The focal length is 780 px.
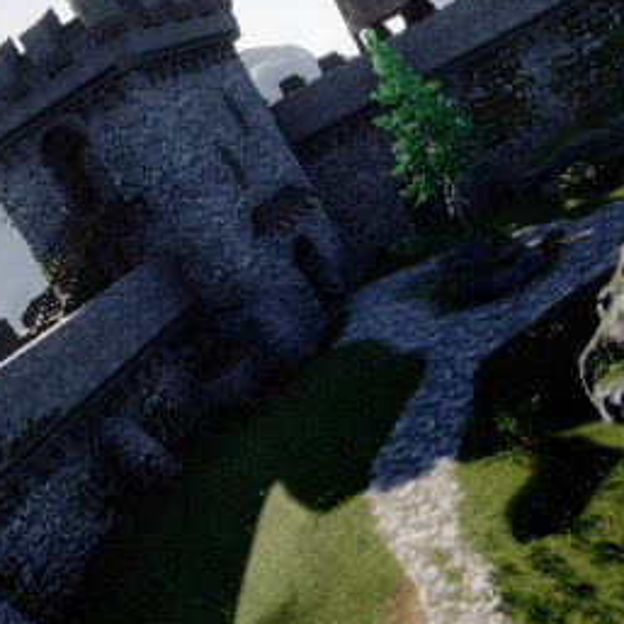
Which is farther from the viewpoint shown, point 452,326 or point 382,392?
point 452,326

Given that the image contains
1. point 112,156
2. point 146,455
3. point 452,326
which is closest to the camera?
point 452,326

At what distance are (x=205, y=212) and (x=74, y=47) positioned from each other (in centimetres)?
816

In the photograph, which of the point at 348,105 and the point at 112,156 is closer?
the point at 112,156

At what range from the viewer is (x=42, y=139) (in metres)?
35.3

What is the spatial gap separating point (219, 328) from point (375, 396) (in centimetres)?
1245

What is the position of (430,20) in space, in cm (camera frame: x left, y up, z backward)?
(-640, 1535, -4054)

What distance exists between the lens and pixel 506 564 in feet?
47.3

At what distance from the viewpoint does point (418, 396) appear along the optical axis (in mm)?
23560

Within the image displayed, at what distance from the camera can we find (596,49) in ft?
127

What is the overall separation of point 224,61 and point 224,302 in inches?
489

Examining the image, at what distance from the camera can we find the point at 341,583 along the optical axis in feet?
59.4

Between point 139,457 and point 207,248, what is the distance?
33.1ft

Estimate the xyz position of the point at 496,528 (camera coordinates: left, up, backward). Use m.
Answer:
(-3.83, -4.43, -15.59)

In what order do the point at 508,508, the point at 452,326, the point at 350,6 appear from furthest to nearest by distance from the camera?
the point at 350,6 > the point at 452,326 > the point at 508,508

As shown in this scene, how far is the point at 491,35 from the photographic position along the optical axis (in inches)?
1566

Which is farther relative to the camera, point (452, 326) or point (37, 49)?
point (37, 49)

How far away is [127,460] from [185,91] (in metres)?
16.5

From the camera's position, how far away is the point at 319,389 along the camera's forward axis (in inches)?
1144

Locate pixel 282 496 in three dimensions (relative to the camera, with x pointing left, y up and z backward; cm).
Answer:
(76, -541, -2303)

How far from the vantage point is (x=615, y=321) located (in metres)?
16.0

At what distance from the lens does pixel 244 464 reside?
26891 mm

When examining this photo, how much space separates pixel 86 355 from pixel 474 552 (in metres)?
18.4
